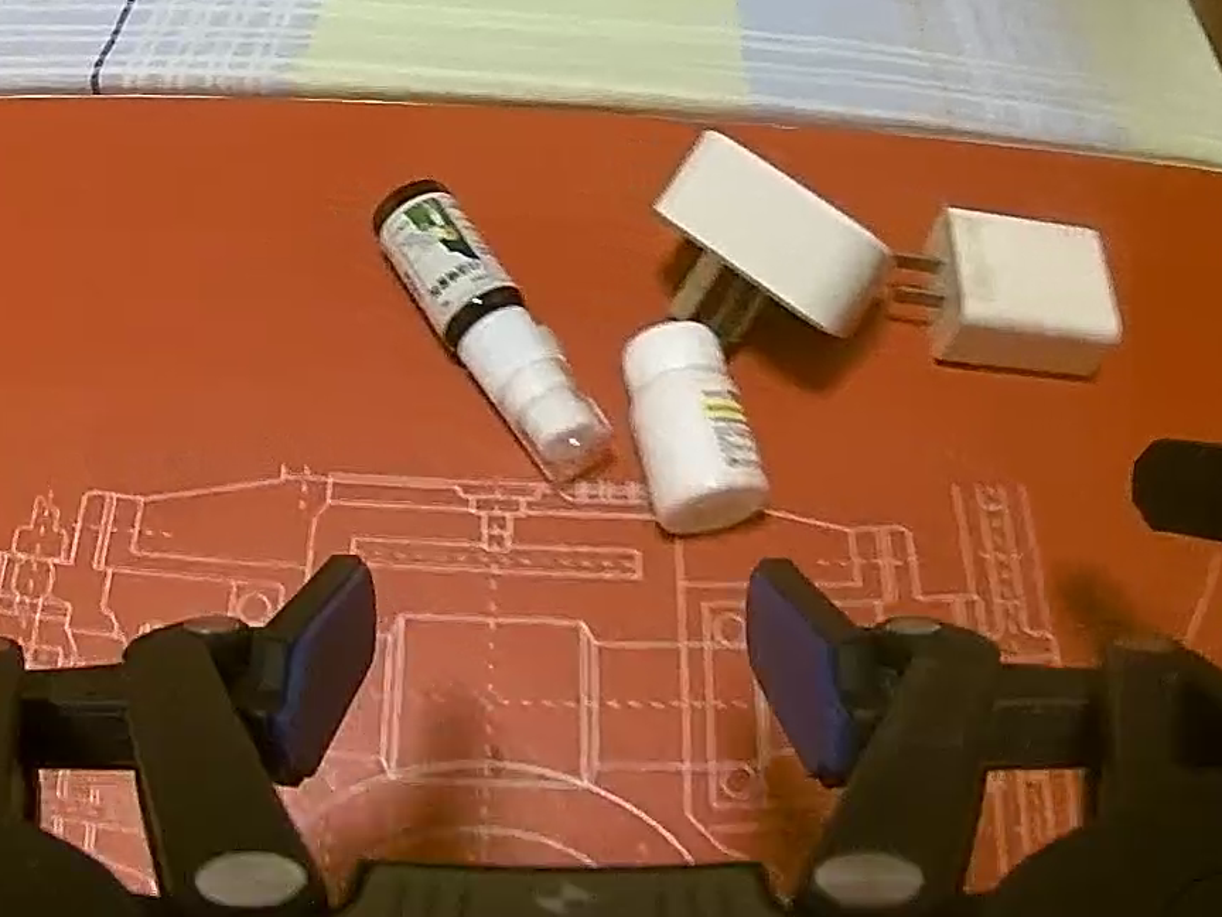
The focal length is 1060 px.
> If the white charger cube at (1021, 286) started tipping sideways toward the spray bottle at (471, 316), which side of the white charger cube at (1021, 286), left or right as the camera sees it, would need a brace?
Left
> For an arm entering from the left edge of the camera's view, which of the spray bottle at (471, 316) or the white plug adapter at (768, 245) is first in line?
The spray bottle
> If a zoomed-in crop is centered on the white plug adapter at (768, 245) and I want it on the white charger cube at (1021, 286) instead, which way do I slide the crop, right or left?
Right
